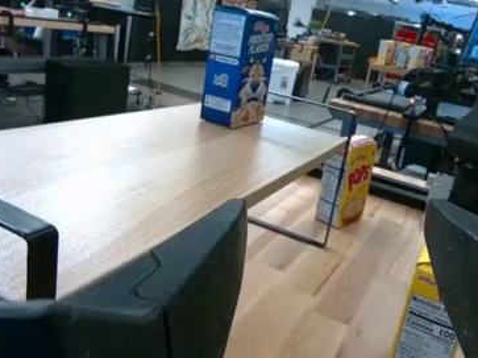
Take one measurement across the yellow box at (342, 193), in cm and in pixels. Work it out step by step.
Actual span ≈ 13.1 cm
Edges: (337, 226), (353, 137)
Apparent span = √((353 - 337)² + (226 - 137)²) = 90 px
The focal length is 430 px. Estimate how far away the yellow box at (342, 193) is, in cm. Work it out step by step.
Depth = focal length · actual span / apparent span = 430 · 13.1 / 90 = 62.6 cm
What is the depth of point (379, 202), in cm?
75.3
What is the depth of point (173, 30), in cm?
485.1
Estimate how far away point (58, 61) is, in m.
3.110
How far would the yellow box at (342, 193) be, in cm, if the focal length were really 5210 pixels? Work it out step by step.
Depth = focal length · actual span / apparent span = 5210 · 13.1 / 90 = 758.3 cm
